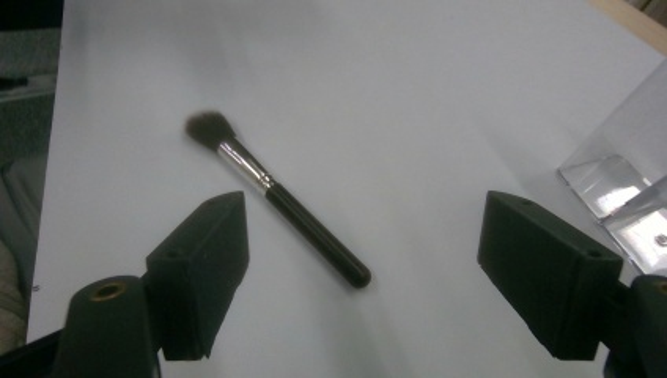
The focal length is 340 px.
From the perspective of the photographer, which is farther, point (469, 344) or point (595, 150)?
point (595, 150)

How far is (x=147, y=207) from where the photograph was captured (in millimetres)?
192

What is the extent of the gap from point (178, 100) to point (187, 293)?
8.36 inches

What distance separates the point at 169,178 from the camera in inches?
8.02

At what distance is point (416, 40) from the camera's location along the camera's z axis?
301 millimetres

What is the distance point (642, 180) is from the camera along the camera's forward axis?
177 mm

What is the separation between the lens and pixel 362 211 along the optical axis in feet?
0.656

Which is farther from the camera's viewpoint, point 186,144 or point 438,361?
point 186,144

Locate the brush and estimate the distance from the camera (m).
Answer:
[276, 197], 0.197 m

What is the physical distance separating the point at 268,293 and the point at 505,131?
0.646 feet

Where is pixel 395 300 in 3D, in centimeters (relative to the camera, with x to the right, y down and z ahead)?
(3.2, 5.6, 17.3)

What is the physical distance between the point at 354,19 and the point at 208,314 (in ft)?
1.004

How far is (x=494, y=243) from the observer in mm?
92

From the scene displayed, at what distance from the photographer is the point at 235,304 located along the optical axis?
0.167 metres

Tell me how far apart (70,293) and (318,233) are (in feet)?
0.407

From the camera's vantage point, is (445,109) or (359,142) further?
(445,109)

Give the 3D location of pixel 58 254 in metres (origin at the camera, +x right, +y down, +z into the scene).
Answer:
(-0.141, 0.034, 0.174)

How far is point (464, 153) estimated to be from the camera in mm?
231
